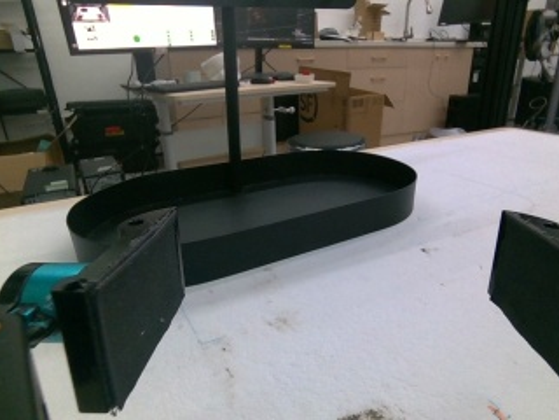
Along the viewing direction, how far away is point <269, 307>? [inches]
8.7 in

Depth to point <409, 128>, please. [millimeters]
3334 mm

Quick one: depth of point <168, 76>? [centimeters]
241.3 cm

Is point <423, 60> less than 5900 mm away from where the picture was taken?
Yes

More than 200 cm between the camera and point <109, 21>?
No

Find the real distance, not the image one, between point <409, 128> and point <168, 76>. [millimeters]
2079 mm

